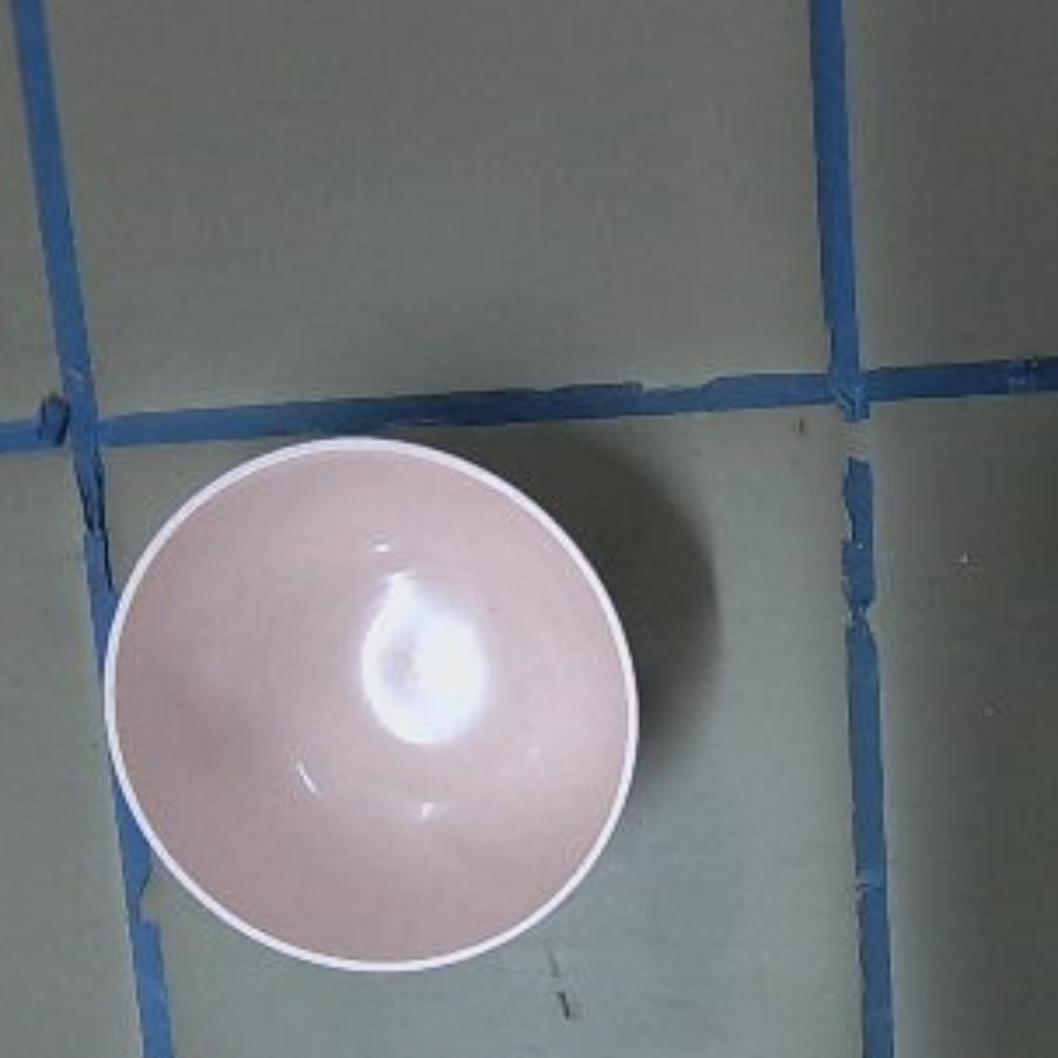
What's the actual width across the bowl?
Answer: 14.8 centimetres, roughly.
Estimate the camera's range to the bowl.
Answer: Approximately 50.9 centimetres.
